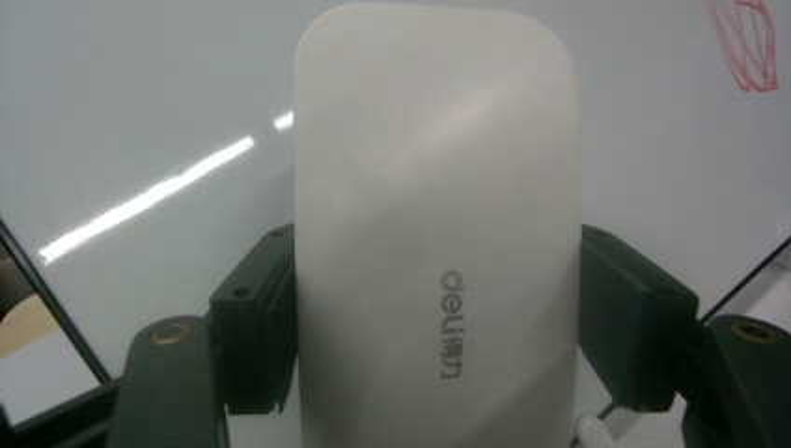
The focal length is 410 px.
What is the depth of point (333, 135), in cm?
8.0
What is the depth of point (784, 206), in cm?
21.5
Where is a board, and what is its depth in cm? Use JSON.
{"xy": [140, 112], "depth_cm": 13.0}
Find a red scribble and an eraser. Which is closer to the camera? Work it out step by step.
Red scribble: at (747, 43), depth ≈ 21.6 cm
Eraser: at (435, 252), depth ≈ 8.2 cm
Depths: 8.2 < 21.6
Closer: eraser
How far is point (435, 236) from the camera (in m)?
0.082
